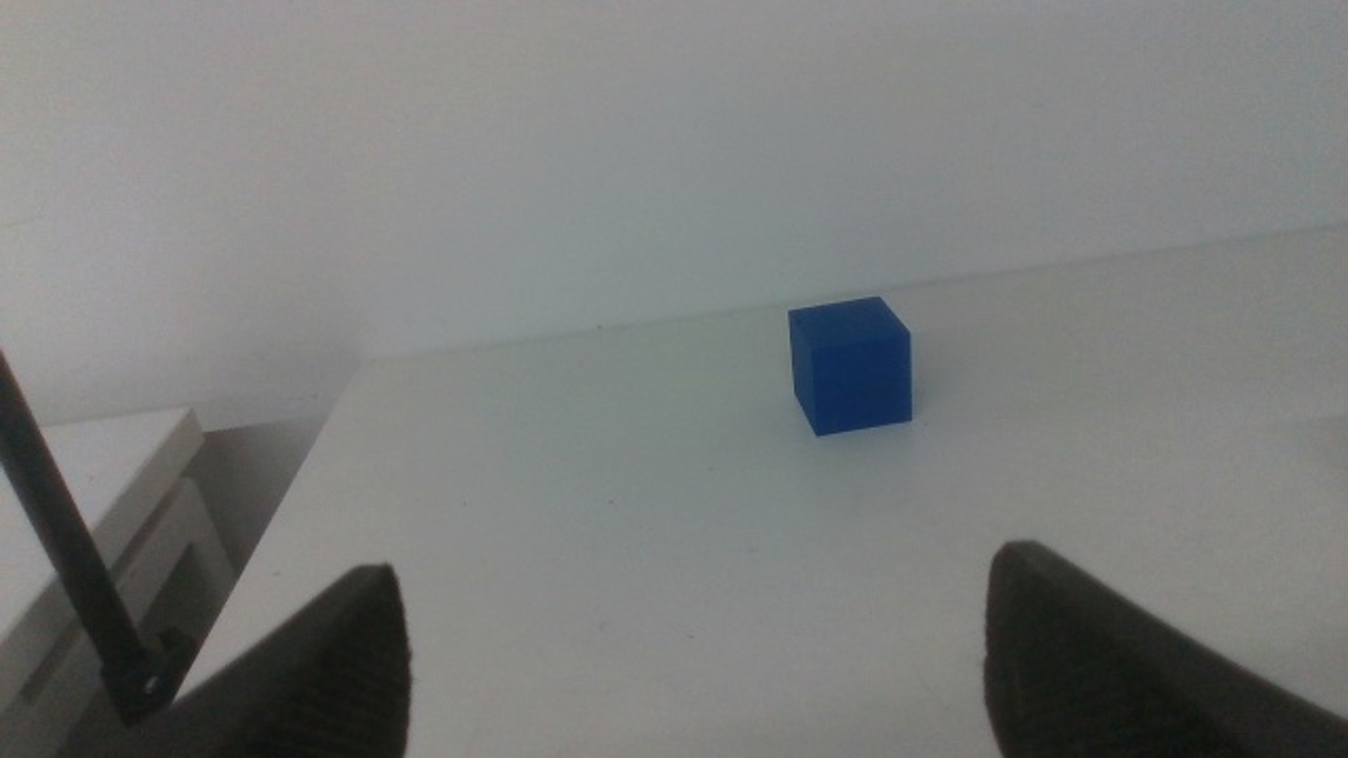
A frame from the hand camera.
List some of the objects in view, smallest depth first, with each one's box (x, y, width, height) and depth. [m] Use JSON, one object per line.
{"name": "blue cube", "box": [788, 297, 124, 139], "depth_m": 0.471}
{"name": "white drawer cabinet", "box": [0, 411, 236, 347], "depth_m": 0.589}

